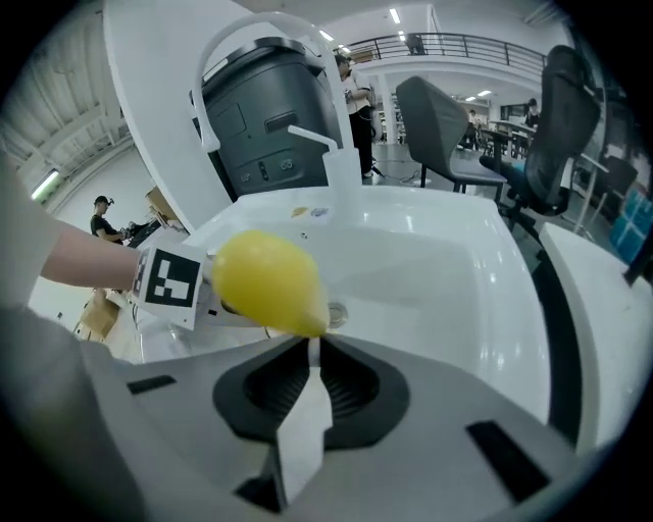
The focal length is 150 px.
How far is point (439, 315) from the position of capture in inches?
7.54

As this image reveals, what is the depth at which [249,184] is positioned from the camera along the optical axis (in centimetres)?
66.1

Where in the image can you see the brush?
[267, 281]

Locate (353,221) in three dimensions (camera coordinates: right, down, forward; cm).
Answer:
(6.0, -6.6, 25.5)

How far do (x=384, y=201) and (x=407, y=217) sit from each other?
0.204ft

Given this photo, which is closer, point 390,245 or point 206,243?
point 390,245

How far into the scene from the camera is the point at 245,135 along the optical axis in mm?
489

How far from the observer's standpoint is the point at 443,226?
0.188m

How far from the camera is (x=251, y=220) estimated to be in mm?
405

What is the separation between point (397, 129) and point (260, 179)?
14.813 ft

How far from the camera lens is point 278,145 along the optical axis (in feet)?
1.652

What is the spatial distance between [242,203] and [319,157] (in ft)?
1.106

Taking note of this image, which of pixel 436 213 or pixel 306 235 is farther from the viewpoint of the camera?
pixel 306 235

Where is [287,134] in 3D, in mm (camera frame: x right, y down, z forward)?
(-115, -467, 470)

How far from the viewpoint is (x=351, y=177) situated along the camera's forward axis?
0.708 ft

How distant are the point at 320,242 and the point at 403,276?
169 mm

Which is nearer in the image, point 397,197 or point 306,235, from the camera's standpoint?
point 397,197

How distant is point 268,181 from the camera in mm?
626
